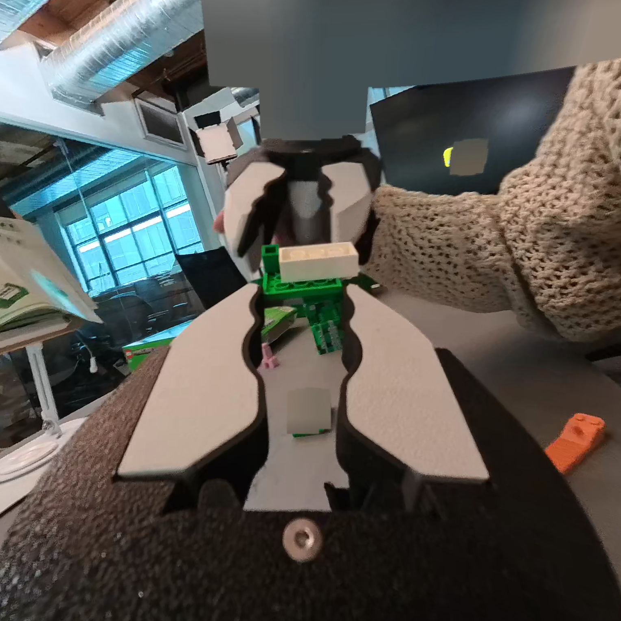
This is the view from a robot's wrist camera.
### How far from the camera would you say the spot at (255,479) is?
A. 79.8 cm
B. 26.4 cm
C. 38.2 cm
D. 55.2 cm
B

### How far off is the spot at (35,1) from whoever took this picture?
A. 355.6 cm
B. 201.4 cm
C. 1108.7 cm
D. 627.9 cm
B

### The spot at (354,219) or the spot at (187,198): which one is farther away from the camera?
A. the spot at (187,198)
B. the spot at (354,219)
A

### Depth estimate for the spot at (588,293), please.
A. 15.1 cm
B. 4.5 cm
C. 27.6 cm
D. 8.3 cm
C

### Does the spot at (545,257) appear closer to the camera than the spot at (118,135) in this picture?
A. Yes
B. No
A

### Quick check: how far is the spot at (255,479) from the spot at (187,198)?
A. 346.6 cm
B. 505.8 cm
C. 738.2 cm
B

